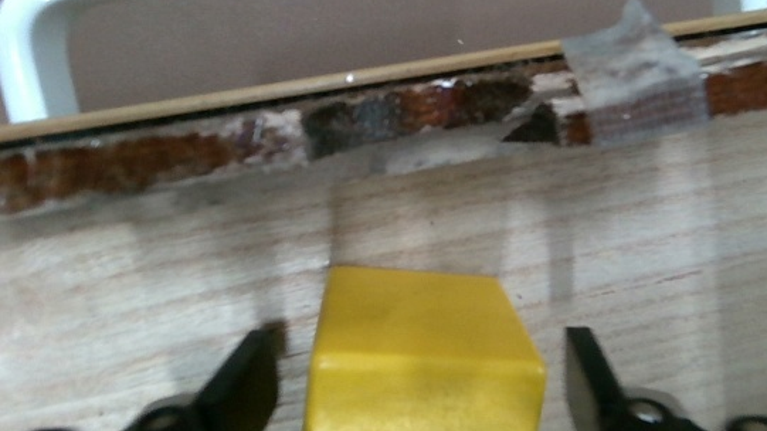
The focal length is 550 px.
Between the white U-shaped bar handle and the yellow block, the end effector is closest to the yellow block.
